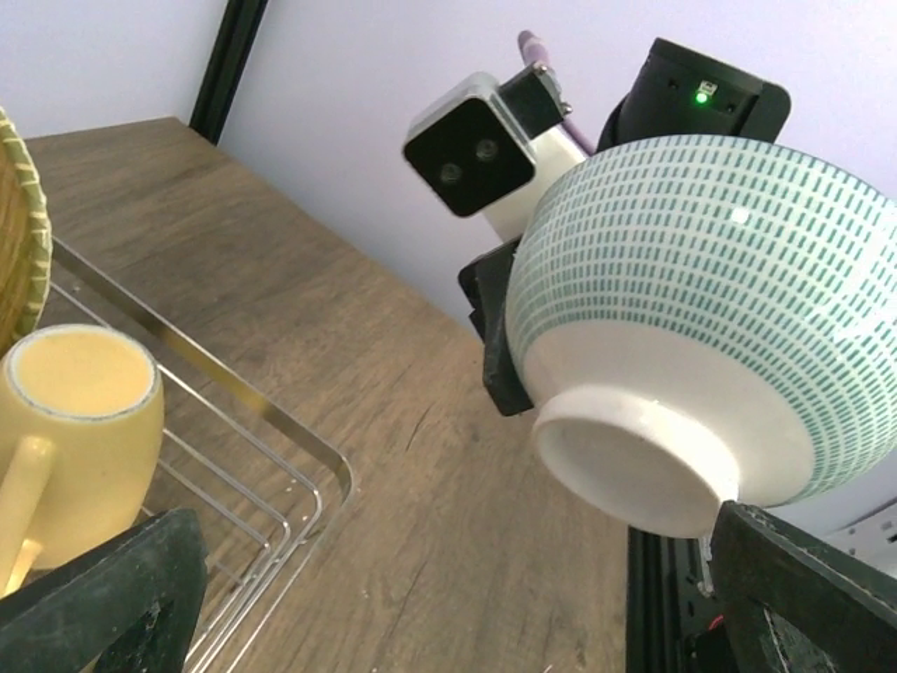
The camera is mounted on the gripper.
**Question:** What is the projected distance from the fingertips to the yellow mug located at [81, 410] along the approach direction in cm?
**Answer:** About 11.8 centimetres

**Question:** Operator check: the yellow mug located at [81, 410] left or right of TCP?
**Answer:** Left

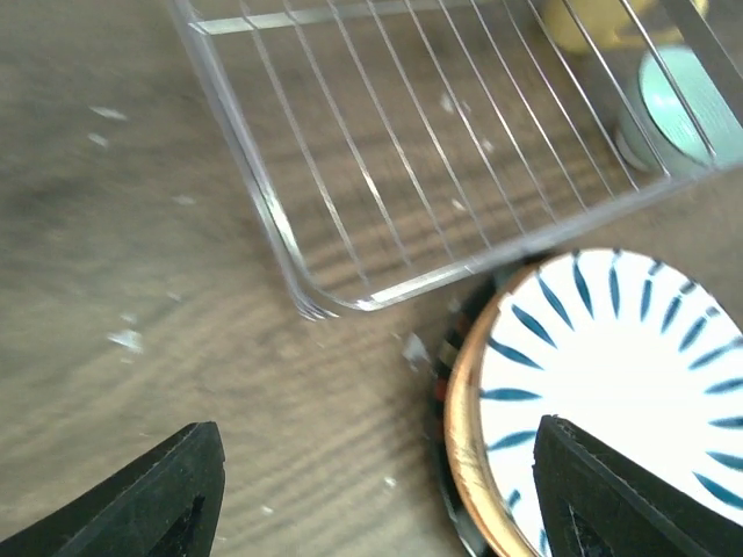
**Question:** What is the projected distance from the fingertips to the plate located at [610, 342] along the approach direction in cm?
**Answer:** About 16.9 centimetres

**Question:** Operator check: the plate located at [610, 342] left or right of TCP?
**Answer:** Right

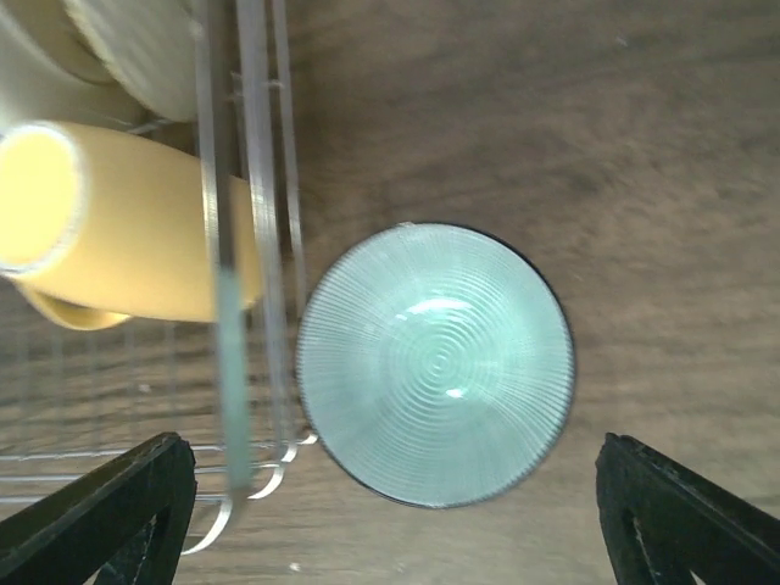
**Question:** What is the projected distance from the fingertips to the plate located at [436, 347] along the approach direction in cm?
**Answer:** About 12.2 centimetres

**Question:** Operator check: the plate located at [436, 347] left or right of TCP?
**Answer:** Right

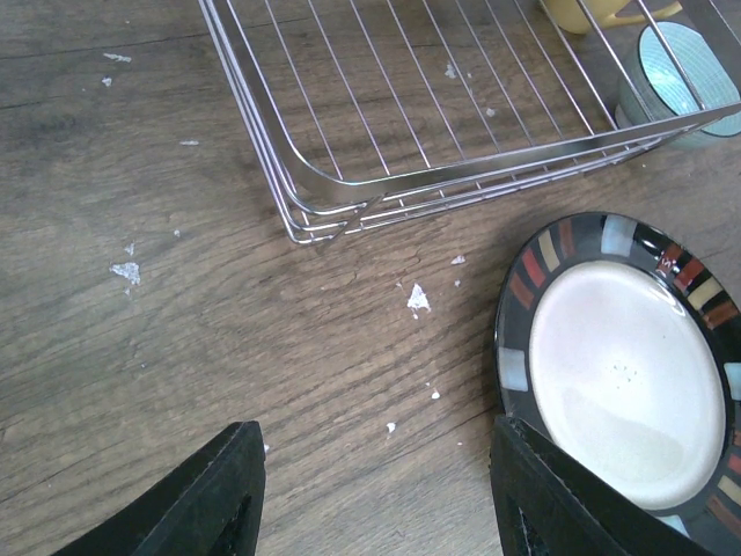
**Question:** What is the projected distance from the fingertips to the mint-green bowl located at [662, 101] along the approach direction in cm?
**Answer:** About 28.6 centimetres

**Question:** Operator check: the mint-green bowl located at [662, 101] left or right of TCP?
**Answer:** Right

